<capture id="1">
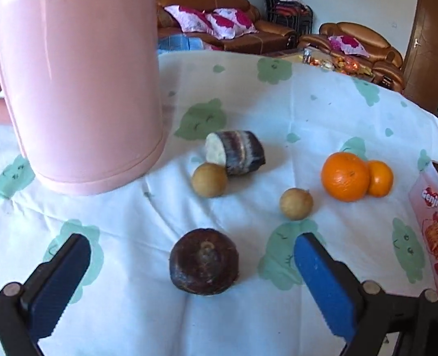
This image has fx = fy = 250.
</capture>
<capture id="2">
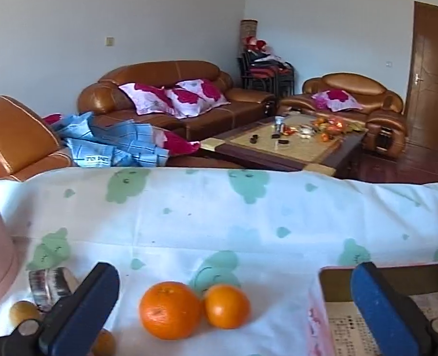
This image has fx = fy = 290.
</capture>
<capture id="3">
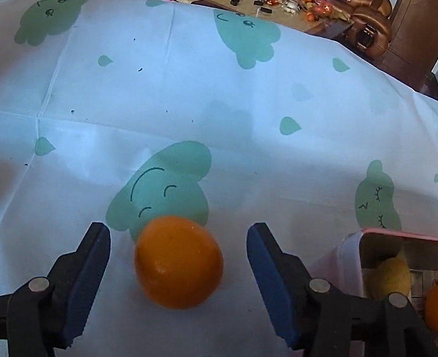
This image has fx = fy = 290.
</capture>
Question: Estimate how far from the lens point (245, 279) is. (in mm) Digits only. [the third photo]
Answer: 132

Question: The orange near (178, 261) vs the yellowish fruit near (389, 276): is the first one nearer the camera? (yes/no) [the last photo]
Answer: yes

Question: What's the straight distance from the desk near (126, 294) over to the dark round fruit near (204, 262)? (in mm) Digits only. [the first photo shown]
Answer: 51

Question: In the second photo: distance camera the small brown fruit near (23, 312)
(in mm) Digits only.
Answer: 176

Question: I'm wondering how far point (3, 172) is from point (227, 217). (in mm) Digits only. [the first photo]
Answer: 217

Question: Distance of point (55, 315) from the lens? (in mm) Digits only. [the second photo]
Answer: 71

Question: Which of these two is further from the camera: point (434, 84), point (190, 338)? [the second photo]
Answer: point (434, 84)

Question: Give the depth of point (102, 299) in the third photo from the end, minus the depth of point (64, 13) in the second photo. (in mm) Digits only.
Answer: -1880

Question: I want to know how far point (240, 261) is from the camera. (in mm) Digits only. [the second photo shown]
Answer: 272

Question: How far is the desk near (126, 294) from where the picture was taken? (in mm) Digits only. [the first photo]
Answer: 128

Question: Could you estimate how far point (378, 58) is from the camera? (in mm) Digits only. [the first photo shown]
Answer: 2665

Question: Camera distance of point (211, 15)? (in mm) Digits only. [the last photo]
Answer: 163

